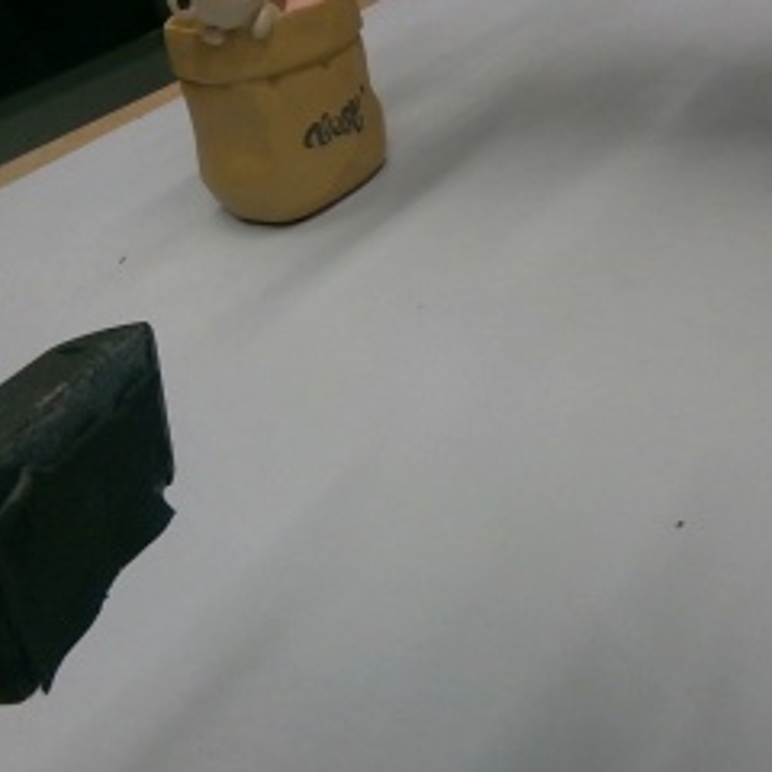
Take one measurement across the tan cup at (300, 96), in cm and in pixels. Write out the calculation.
Actual size ≈ 7.3 cm
Edges: (191, 120), (367, 82)
Size in pixels = √((367 - 191)² + (120 - 82)²) = 180 px
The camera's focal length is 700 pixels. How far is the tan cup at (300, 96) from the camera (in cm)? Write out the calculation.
Distance from the camera = focal length · actual size / size in pixels = 700 · 7.3 / 180 = 28.4 cm
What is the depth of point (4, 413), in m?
0.072
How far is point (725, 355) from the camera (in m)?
0.201
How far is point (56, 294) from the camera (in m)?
0.288
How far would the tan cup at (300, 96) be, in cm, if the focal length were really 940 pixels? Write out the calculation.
Distance from the camera = focal length · actual size / size in pixels = 940 · 7.3 / 180 = 38.1 cm
